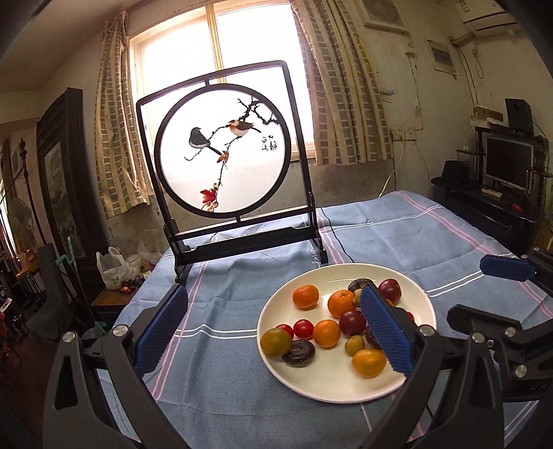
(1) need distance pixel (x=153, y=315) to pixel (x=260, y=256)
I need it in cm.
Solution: 45.2
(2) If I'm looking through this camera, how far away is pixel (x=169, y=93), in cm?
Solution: 35.2
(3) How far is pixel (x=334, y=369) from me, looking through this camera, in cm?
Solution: 21.6
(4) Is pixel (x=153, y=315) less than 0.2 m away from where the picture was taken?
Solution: Yes
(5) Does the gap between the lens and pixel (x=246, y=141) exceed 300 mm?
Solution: Yes
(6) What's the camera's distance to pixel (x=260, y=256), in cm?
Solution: 52.5
